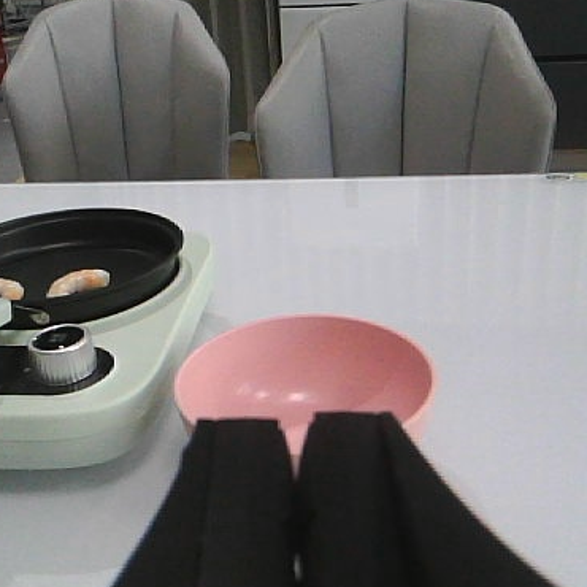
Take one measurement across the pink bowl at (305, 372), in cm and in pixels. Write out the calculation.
True size ≈ 12.9 cm
Edge pixels: (182, 416), (427, 357)
Apparent size = √((427 - 182)² + (416 - 357)²) = 252 px
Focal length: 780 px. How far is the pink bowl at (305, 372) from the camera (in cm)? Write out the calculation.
Distance = focal length × true size / apparent size = 780 × 12.9 / 252 = 39.9 cm
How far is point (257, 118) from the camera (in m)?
1.287
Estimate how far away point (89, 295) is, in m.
0.458
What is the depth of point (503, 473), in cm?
40.7
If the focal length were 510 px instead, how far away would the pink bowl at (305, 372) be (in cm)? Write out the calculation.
Distance = focal length × true size / apparent size = 510 × 12.9 / 252 = 26.1 cm
